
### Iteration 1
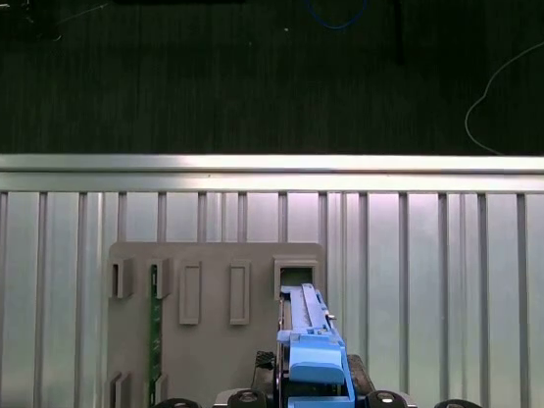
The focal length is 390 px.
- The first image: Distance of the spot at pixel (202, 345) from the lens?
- 36.8 cm
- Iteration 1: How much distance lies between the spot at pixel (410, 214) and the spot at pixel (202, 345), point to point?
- 23.7 cm

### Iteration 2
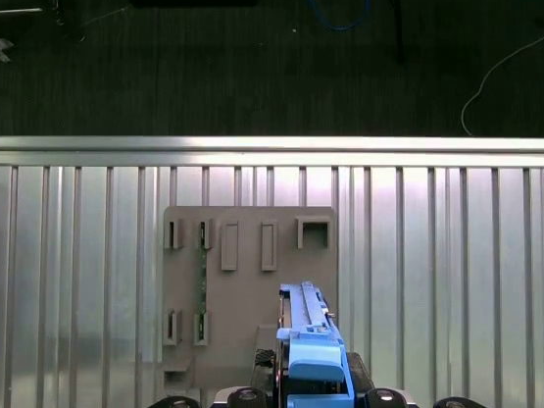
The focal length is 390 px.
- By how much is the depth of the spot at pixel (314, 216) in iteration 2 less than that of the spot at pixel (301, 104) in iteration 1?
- 73.8 cm

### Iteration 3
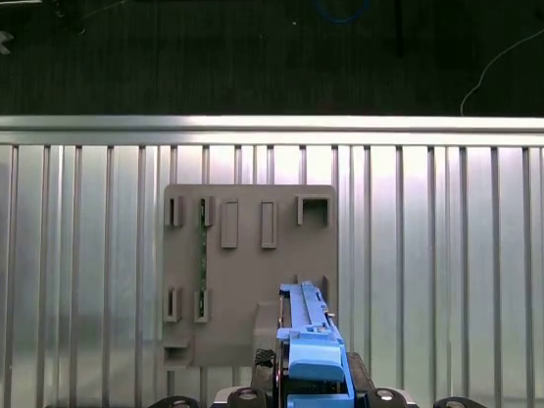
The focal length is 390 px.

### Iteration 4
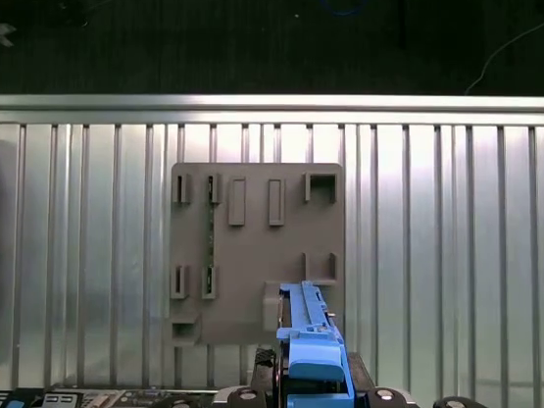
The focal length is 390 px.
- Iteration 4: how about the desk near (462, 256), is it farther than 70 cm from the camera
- No
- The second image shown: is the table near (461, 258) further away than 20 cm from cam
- Yes
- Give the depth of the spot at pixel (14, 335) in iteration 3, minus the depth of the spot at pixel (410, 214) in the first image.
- 9.8 cm
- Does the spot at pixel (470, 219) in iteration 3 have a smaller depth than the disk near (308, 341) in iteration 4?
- No
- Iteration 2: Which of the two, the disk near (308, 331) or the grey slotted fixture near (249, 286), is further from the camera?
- The grey slotted fixture
